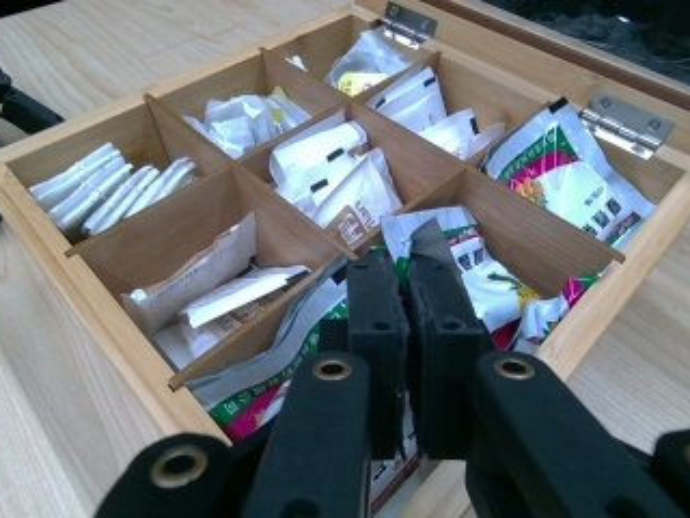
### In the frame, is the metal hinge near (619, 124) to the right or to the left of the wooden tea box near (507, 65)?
right

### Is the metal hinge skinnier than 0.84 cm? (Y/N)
N.

